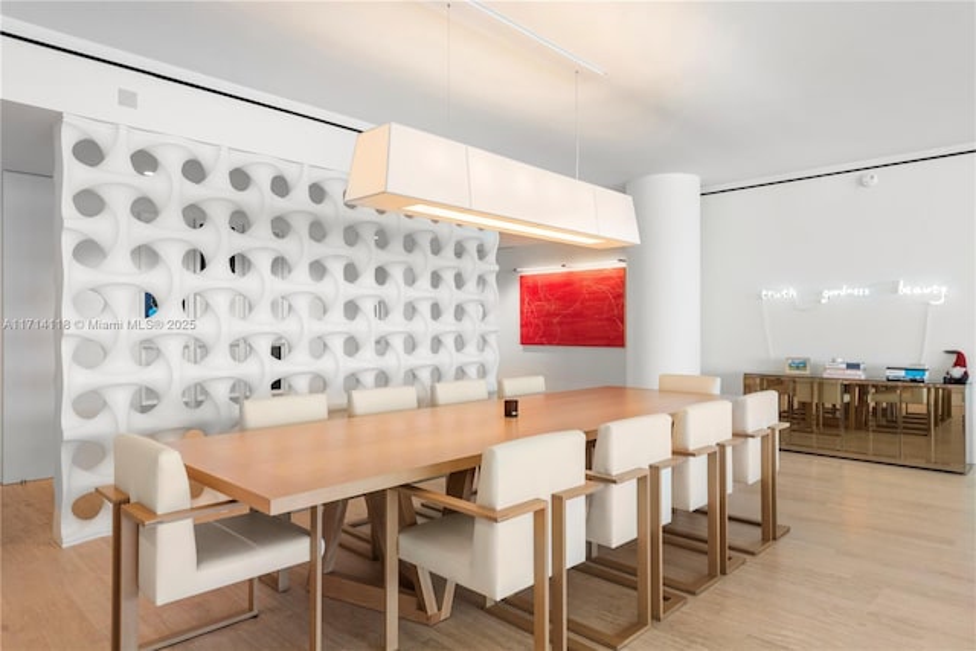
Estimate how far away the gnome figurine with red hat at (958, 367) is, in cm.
538.3
